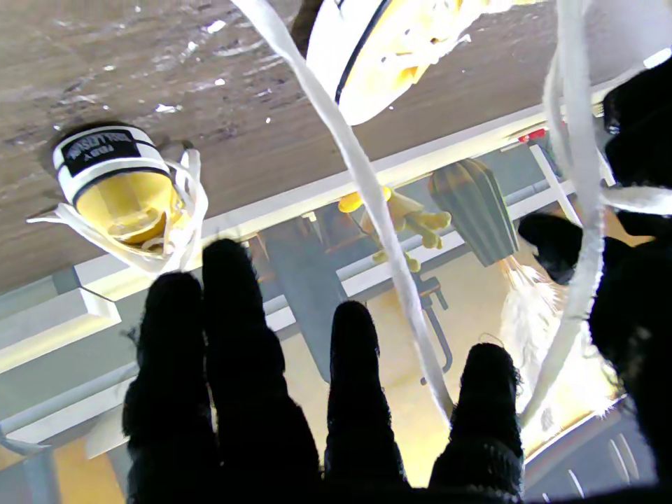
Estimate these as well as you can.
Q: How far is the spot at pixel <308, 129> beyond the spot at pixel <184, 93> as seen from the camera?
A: Behind the spot at pixel <184, 93>, at a greater camera distance, sits the spot at pixel <308, 129>, by 142 millimetres.
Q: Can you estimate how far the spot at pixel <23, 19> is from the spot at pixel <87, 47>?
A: From the spot at pixel <87, 47> to the spot at pixel <23, 19> it is 27 millimetres.
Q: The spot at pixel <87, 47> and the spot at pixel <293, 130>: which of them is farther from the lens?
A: Of the spot at pixel <87, 47> and the spot at pixel <293, 130>, the one sitting further away is the spot at pixel <293, 130>.
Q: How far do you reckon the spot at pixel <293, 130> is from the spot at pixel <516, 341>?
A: A straight line from the spot at pixel <293, 130> to the spot at pixel <516, 341> would be 484 millimetres long.
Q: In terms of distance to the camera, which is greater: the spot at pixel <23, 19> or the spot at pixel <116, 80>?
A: Comparing the spot at pixel <23, 19> with the spot at pixel <116, 80>, the object at greater depth is the spot at pixel <116, 80>.
